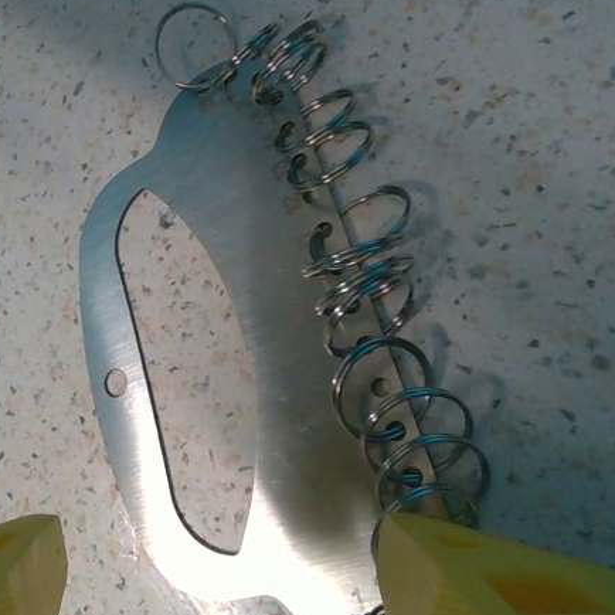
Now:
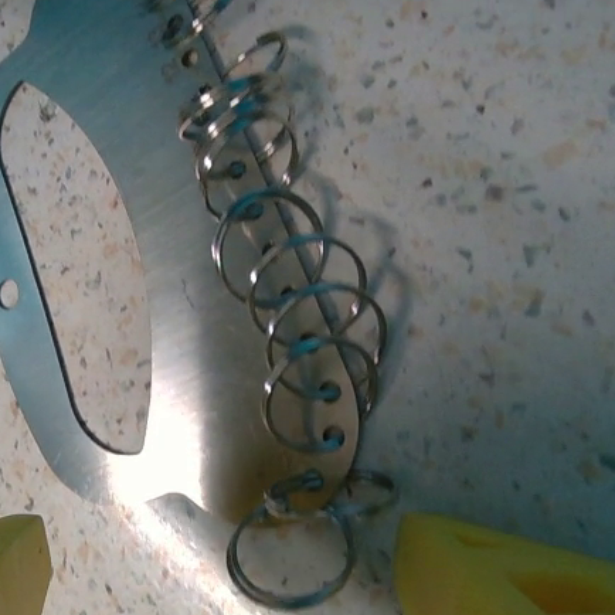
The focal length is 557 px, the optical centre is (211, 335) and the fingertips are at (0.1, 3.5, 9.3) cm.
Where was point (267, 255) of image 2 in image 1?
[382, 401]
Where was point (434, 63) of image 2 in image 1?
[547, 234]
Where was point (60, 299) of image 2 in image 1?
[167, 395]
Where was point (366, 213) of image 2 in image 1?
[473, 363]
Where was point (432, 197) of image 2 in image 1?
[539, 358]
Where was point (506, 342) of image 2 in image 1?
[606, 504]
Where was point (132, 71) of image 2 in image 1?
[254, 198]
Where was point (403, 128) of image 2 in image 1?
[513, 289]
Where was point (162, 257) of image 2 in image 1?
[272, 374]
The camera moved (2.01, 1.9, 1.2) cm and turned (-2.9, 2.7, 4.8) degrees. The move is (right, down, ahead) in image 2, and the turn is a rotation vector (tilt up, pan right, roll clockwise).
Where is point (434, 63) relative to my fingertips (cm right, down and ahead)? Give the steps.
Same point in image 1: (547, 234)
Lens distortion: small
With the camera's turn undone = (547, 234) rotated by (2.9, -2.7, -4.8) degrees = (505, 181)
Parallax in y = 181 - 63 = 118 px
Pixels from centre = 181 - 335 = -154 px
Depth = (focal length × move down - pixels from centre × move ahead) / parallax = (557 × 1.9 - (-154) × 1.2) / 118 = (1058.3 - (-184.8)) / 118 = 1243.1 / 118 = 10.5 cm
Right of the camera = (x - centre x) × depth / focal length = (434 - 211) × 10.5 / 557 = 4.2 cm
Down from the camera = (y - centre y) × depth / focal length = (63 - 335) × 10.5 / 557 = -5.1 cm
From the fingertips = (right, down, depth) - fingertips = (4.2, -5.1, 10.5) - (0.1, 3.5, 9.3) = (4.1, -8.6, 1.2) cm
Between the fingers? no
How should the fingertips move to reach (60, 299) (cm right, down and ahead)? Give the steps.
Same point in image 1: (167, 395)
Lens distortion: small
With the camera's turn undone = (167, 395) rotated by (2.9, -2.7, -4.8) degrees = (145, 371)
Parallax in x = 145 - 60 = 85 px
Pixels from centre = 145 - 211 = -66 px
Depth = (focal length × move right - pixels from centre × move ahead) / parallax = (557 × 2.01 - (-66) × 1.2) / 85 = (1119.57 - (-79.2)) / 85 = 1198.77 / 85 = 14.1 cm
Right of the camera = (x - centre x) × depth / focal length = (60 - 211) × 14.1 / 557 = -3.8 cm
Down from the camera = (y - centre y) × depth / focal length = (299 - 335) × 14.1 / 557 = -0.9 cm
From the fingertips = (right, down, depth) - fingertips = (-3.8, -0.9, 14.1) - (0.1, 3.5, 9.3) = (-3.9, -4.4, 4.8) cm
Between the fingers? no
